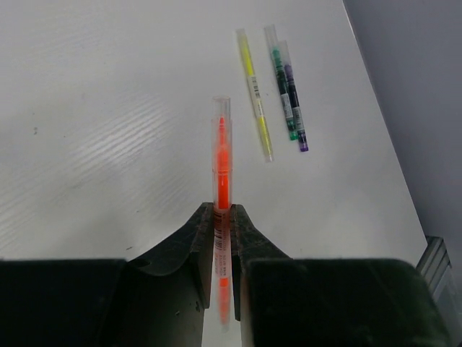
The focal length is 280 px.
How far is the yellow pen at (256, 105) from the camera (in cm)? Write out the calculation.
Physical size ≈ 15.4 cm
Edges: (239, 29), (270, 161)
Apparent size = √((270 − 239)² + (161 − 29)²) = 136 px
Depth = focal length × physical size / apparent size = 280 × 15.4 / 136 = 31.7 cm
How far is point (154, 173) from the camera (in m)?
0.259
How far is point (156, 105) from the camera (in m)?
0.262
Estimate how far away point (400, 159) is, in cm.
56.0
